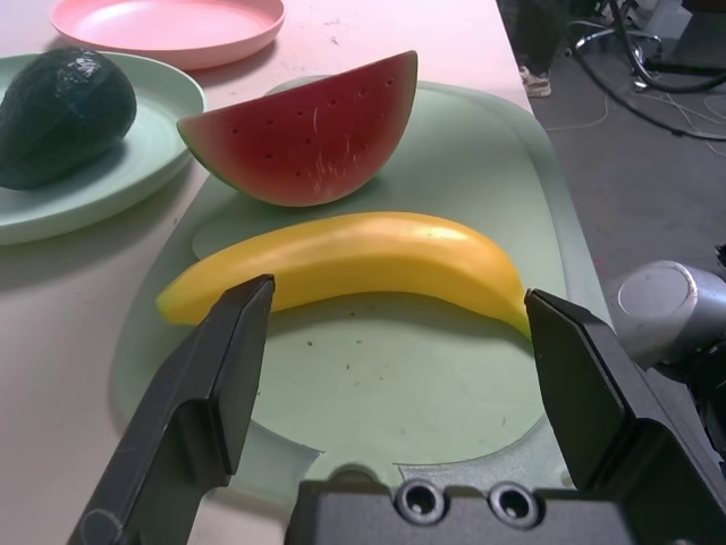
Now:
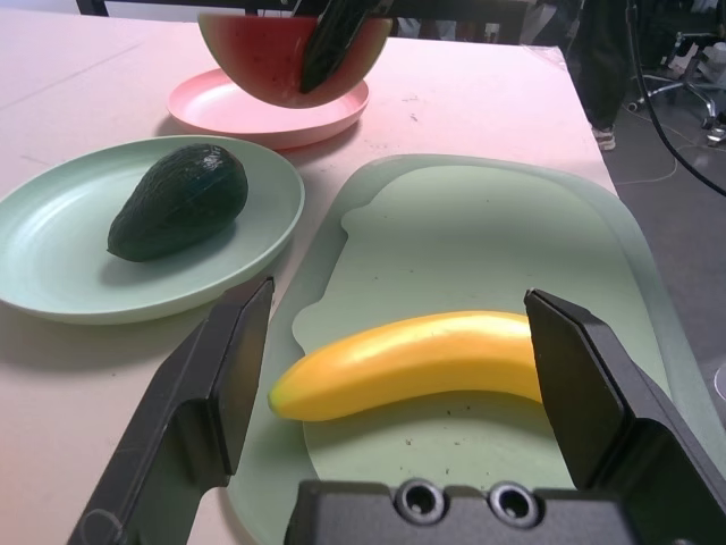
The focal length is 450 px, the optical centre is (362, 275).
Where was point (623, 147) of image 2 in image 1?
[558, 93]
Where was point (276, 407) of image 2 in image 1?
[163, 312]
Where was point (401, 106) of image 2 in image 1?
[320, 28]
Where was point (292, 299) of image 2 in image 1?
[194, 217]
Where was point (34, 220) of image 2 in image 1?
out of view
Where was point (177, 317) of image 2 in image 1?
[66, 239]
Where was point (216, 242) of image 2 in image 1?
[111, 163]
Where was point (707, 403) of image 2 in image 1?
[597, 293]
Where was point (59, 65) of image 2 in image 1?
out of view
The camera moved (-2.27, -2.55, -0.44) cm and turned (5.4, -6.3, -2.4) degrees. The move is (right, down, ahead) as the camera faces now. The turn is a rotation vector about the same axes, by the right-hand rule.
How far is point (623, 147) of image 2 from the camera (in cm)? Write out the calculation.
In image 1: (558, 93)
Lens distortion: small
With the camera's turn undone = (558, 93) rotated by (-5.4, 6.3, 2.4) degrees = (619, 141)
Shift in y = 141 - 147 = -6 px, too small to triangulate
Depth by eye ≈ 201.9 cm
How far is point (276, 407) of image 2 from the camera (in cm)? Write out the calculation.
In image 1: (163, 312)
Lens distortion: small
With the camera's turn undone = (163, 312) rotated by (-5.4, 6.3, 2.4) degrees = (216, 346)
Shift in y = 346 - 407 = -61 px
Pixels from centre = 346 - 275 = 71 px
Depth = (focal length · move down - pixels from centre · move ahead) / shift = (450 · (-2.55) - 71 · (-0.44)) / (-61) = (-1147.5 - (-31.24)) / (-61) = -1116.26 / (-61) = 18.3 cm
